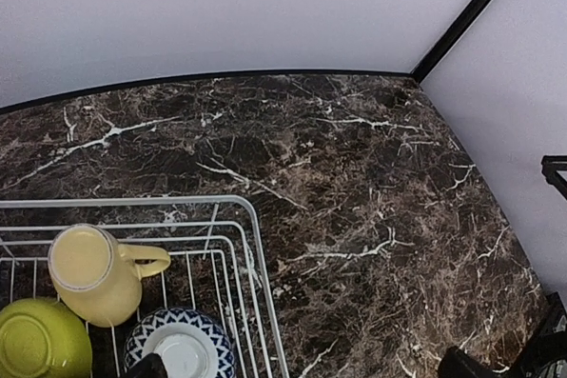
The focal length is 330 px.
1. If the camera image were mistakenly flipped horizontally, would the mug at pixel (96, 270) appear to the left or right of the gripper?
Right.
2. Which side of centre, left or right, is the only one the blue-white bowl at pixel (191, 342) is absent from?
Right.
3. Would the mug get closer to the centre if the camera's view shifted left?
Yes.
